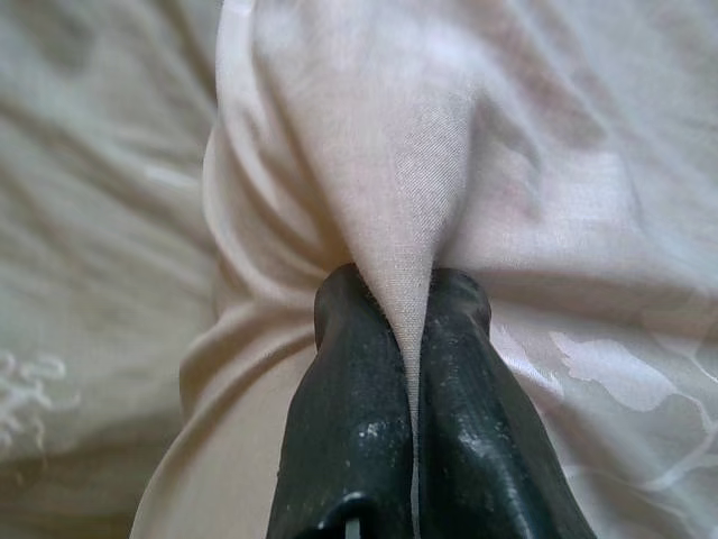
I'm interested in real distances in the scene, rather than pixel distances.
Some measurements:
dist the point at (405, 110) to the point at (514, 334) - 5.7 centimeters.
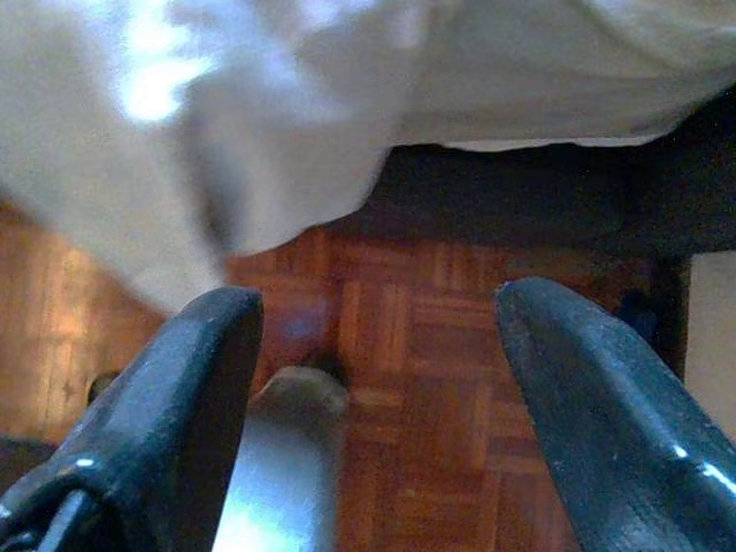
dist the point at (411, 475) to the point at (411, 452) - 3.6 centimeters.
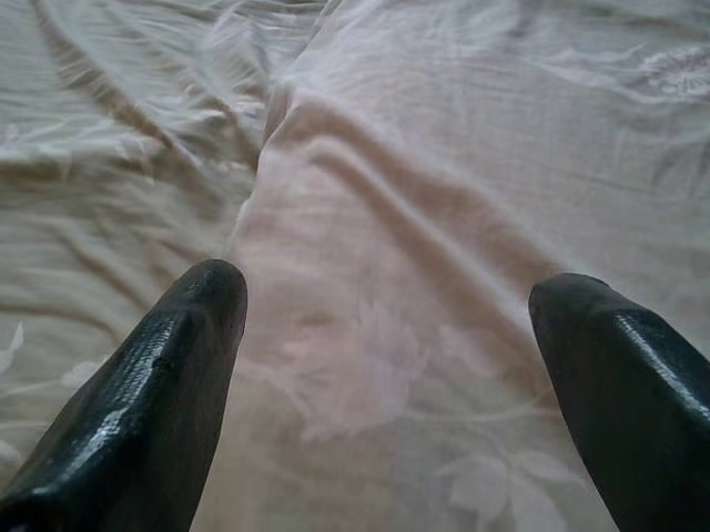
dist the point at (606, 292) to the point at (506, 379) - 10.3 centimeters.
